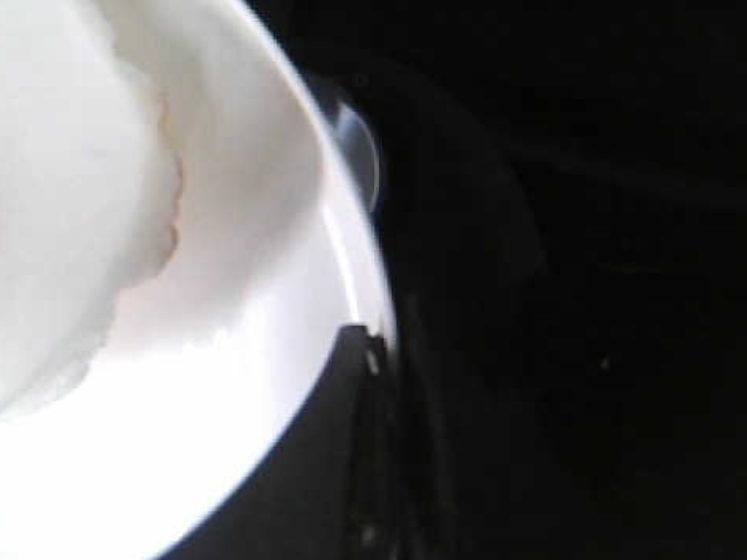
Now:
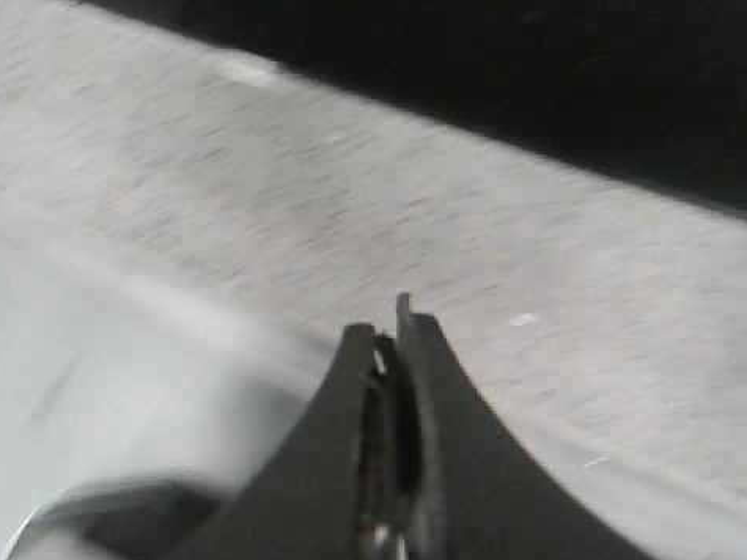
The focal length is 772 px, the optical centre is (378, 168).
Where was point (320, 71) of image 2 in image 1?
out of view
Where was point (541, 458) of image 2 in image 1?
out of view
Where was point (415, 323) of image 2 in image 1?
on the gripper
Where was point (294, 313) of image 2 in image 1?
out of view
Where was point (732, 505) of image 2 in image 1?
out of view
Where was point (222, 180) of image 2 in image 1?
out of view
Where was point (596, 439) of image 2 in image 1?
out of view
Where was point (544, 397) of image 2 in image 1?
out of view
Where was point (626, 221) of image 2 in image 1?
out of view
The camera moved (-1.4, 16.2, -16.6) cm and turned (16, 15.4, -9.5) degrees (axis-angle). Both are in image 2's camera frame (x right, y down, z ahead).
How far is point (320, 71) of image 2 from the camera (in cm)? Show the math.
In image 1: out of view, so can't triangulate
Estimated depth ≈ 29.6 cm
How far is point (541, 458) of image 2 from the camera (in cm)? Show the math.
In image 1: out of view, so can't triangulate
Estimated depth ≈ 24.0 cm
